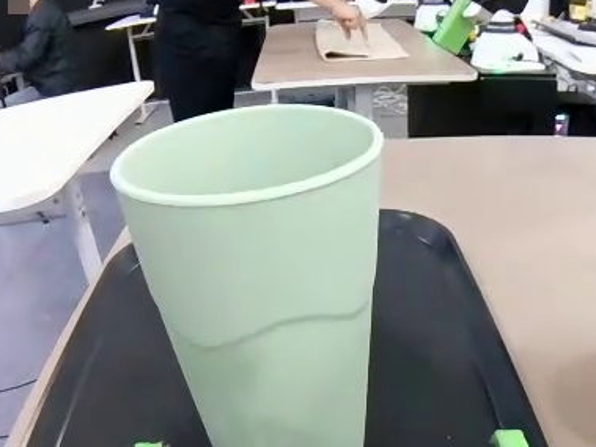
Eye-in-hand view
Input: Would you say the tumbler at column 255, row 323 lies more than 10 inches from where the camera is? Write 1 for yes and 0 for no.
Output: 0
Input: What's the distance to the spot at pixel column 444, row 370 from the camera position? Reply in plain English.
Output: I'd say 12.0 inches.
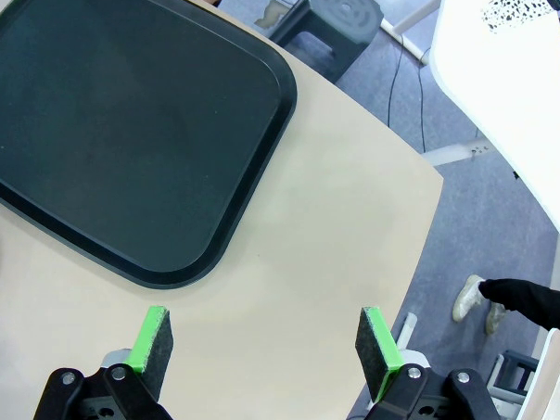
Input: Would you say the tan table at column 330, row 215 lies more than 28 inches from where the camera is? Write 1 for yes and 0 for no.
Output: 0
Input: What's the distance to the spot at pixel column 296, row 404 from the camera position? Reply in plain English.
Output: I'd say 12.8 inches.
